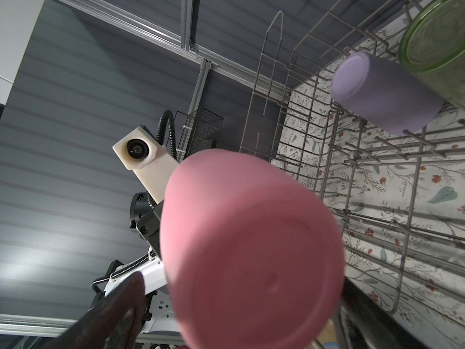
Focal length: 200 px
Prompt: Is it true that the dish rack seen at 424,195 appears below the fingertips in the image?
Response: no

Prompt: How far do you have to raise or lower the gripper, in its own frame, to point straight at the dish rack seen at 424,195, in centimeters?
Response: down: 7.6 centimeters

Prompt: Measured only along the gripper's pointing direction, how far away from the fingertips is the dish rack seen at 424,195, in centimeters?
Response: 18.1 centimeters

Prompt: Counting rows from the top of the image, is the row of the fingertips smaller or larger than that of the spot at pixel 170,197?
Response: larger

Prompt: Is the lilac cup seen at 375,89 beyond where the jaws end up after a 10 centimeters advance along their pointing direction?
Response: yes

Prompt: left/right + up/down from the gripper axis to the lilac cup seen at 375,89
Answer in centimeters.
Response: right: 17.2 centimeters; up: 6.3 centimeters

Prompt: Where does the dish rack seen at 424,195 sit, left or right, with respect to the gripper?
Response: right

